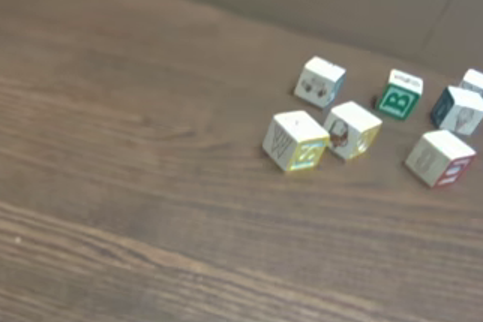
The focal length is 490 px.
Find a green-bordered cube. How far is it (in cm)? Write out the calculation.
Position in the image: (399, 98)
Opposite edges: (391, 116), (410, 75)
Apparent span = sqrt((410 - 391)^2 + (116 - 75)^2) = 45 px
Real span ≈ 3.9 cm
Depth = focal length * real span / apparent span = 490 * 3.9 / 45 = 42.5 cm
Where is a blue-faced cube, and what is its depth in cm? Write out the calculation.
Position in the image: (323, 75)
Opposite edges: (310, 103), (329, 62)
Apparent span = sqrt((329 - 310)^2 + (103 - 62)^2) = 45 px
Real span ≈ 3.7 cm
Depth = focal length * real span / apparent span = 490 * 3.7 / 45 = 40.3 cm
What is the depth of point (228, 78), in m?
0.435
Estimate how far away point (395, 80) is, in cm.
42.9
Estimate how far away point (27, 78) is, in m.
0.372
